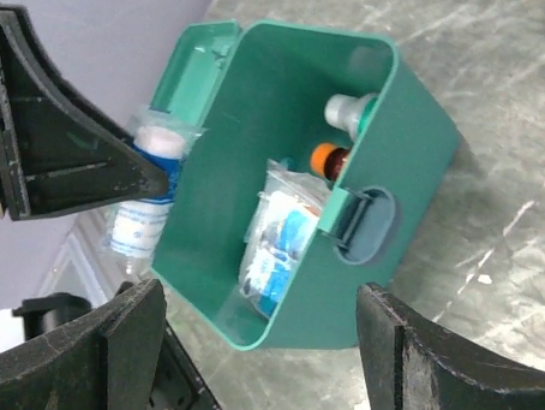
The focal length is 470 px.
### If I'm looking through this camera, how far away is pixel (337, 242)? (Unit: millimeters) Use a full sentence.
From where the picture was taken, pixel (337, 242) is about 284 millimeters away.

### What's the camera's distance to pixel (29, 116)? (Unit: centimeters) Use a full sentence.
The distance from the camera to pixel (29, 116) is 23.8 centimeters.

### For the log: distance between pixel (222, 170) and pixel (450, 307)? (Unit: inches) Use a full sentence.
Going straight from pixel (222, 170) to pixel (450, 307) covers 8.6 inches.

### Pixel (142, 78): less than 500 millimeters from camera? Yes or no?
No

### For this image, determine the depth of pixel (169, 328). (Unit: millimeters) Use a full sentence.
Pixel (169, 328) appears at a camera distance of 537 millimeters.

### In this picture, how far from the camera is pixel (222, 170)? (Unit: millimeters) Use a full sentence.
Pixel (222, 170) sits 418 millimeters from the camera.

